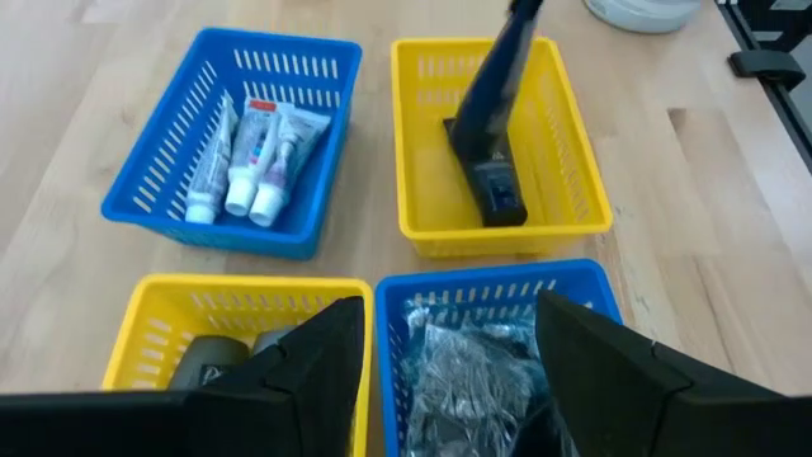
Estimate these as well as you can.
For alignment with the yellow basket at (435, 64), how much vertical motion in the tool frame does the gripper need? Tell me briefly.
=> 68 millimeters up.
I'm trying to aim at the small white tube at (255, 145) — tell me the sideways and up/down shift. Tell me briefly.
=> Shift 116 millimeters left and 16 millimeters up.
